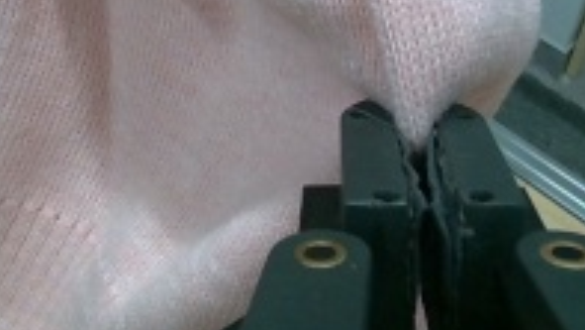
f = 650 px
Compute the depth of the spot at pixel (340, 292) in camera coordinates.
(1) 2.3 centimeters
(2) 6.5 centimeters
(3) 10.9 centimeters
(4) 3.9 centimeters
2
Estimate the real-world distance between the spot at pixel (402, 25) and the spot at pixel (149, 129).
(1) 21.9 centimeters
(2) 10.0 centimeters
2
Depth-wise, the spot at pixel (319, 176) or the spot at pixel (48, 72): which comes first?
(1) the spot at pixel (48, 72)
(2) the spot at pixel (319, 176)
2
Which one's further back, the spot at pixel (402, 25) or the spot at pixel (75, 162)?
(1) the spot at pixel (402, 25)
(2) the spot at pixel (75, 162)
2
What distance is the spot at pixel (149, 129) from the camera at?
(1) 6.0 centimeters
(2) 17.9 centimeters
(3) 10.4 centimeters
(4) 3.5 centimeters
2
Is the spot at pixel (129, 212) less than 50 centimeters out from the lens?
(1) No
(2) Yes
2
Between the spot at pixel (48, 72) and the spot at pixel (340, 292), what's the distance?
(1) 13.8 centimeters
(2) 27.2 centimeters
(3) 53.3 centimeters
1
